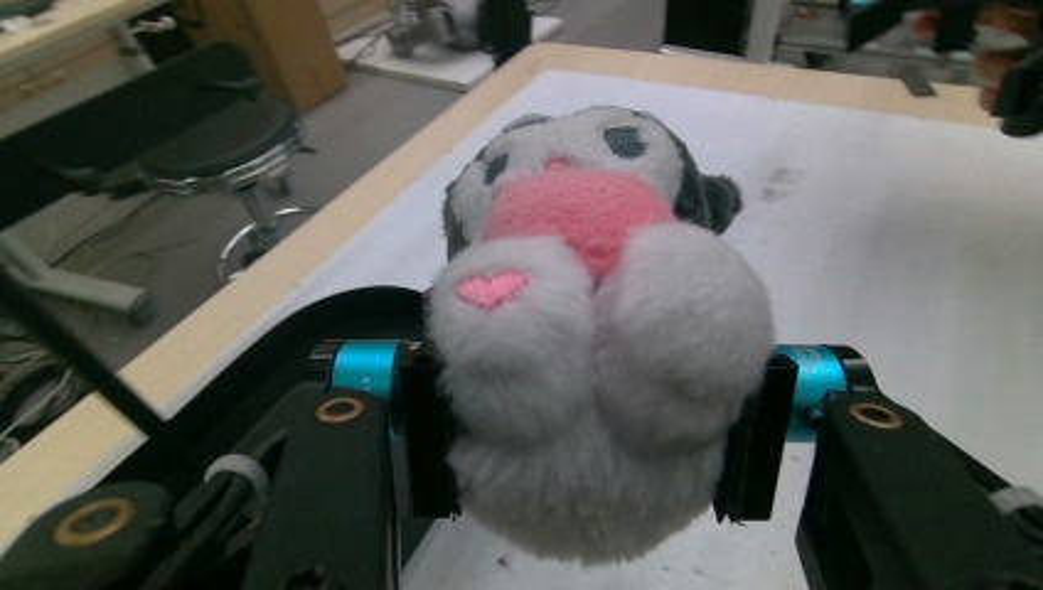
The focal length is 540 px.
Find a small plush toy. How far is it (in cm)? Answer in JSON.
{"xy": [598, 323], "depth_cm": 6.4}
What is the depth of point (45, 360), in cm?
129.9
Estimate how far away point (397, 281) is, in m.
0.40
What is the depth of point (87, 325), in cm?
141.3
